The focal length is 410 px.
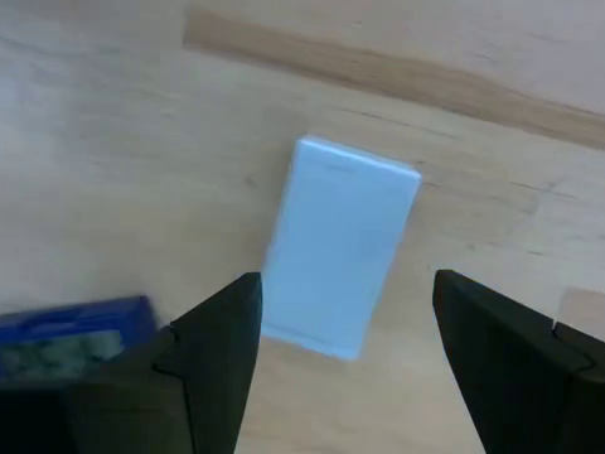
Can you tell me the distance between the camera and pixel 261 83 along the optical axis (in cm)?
12.3

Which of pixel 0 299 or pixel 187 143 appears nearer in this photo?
pixel 187 143

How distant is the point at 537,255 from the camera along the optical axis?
0.433ft

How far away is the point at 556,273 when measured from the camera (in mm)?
133

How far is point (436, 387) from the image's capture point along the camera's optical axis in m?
0.150

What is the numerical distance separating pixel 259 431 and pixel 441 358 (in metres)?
0.077

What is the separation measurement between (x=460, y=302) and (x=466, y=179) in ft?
0.167

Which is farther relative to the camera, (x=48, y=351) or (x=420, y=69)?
(x=48, y=351)

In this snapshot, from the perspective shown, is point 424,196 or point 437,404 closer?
point 424,196

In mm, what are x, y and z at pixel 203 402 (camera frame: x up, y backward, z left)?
(-28, -67, 16)

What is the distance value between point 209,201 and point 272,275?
0.032 m

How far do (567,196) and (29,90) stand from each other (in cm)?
17.1

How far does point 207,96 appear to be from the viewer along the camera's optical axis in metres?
0.125

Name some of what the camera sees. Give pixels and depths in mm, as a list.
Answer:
- flat white rectangular block (337,246): 125 mm

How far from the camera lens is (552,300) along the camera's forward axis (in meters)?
0.137

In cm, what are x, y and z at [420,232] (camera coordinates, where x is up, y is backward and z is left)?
(-0.2, -13.2, -3.8)

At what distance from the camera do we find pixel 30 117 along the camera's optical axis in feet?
0.434

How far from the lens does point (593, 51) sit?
112 mm
